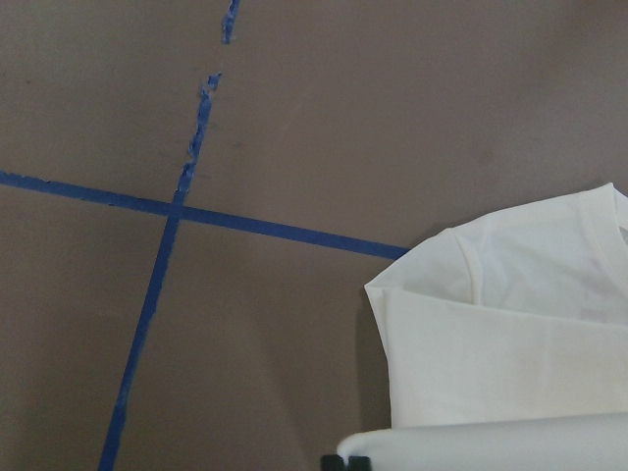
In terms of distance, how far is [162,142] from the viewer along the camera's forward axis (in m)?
0.350

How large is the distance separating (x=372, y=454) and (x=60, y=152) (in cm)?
31.1

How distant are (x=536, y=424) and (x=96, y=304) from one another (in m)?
0.283

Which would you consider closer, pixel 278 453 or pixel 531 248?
pixel 278 453

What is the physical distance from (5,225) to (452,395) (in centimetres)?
34.2

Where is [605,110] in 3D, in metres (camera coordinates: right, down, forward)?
(0.233, -0.102, 0.363)

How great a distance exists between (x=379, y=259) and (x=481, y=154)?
116mm

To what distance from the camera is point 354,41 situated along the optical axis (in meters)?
0.373

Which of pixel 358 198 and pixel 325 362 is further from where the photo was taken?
pixel 358 198

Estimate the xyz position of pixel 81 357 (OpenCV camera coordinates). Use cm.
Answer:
(-16.0, 8.2, 31.3)

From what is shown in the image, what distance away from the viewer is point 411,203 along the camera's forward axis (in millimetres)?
342

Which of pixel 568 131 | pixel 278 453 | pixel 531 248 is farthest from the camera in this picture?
pixel 568 131

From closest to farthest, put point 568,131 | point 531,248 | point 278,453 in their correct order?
point 278,453
point 531,248
point 568,131

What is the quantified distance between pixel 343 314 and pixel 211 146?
16.2 cm

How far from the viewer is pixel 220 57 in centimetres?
36.8

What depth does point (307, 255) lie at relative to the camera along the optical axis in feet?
1.089

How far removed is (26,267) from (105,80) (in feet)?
0.509

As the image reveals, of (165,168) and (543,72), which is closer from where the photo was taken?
(165,168)

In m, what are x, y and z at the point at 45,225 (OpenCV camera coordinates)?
(-0.197, -0.010, 0.334)

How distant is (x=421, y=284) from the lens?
322mm

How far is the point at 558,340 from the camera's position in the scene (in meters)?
0.319

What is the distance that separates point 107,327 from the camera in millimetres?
318

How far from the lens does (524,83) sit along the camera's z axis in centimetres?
36.7
